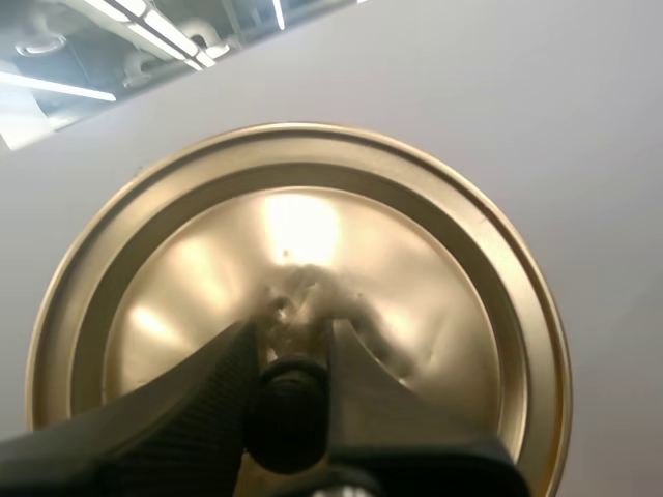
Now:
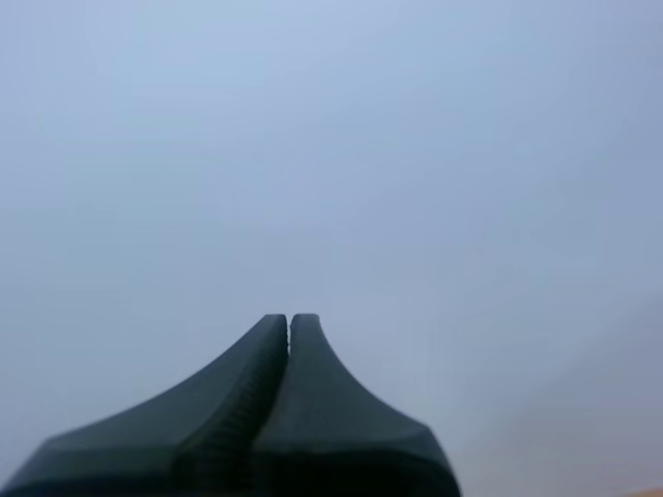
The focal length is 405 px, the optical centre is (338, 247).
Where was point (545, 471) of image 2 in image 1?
out of view
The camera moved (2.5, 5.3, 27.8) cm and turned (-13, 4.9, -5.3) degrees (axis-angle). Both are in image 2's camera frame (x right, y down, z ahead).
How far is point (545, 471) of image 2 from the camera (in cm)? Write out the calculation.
Same point in image 1: out of view, so can't triangulate
Depth by eye ~ 41.4 cm
